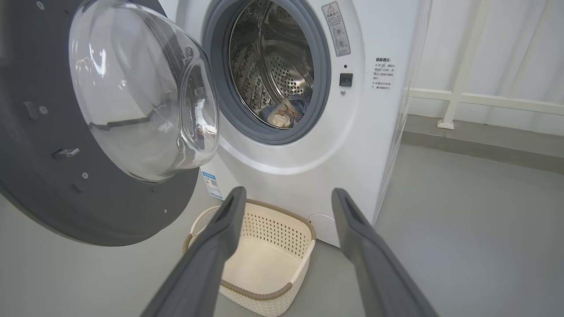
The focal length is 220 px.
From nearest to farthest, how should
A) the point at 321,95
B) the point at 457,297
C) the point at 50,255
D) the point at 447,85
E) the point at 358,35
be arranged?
the point at 358,35
the point at 321,95
the point at 457,297
the point at 50,255
the point at 447,85

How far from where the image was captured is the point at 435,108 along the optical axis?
1.048 m

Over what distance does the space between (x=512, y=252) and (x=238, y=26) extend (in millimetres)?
909

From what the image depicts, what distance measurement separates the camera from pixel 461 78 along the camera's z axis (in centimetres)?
87.7

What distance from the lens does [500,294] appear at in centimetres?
45.2

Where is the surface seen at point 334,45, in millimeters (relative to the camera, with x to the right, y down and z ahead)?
(87, -184, 351)

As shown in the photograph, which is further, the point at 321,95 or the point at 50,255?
the point at 50,255

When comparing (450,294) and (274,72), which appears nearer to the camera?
(450,294)

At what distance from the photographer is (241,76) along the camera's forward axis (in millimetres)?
618

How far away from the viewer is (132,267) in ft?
1.942

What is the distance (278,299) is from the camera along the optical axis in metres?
0.367

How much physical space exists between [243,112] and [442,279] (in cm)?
64.0

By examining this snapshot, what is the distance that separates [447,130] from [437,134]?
0.074 m

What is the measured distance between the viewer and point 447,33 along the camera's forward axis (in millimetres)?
870

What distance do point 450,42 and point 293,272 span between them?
1.081 m

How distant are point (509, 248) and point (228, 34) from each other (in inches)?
35.69

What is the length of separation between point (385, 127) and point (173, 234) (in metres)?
0.679

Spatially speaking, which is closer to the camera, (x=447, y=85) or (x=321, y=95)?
(x=321, y=95)

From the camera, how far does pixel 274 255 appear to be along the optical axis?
59.0cm

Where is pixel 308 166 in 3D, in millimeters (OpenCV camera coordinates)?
(62, 19, 495)

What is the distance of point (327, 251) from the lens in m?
0.586

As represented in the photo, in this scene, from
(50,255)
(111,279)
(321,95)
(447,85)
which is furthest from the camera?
(447,85)

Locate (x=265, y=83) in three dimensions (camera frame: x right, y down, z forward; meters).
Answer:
(-0.050, -0.242, 0.707)
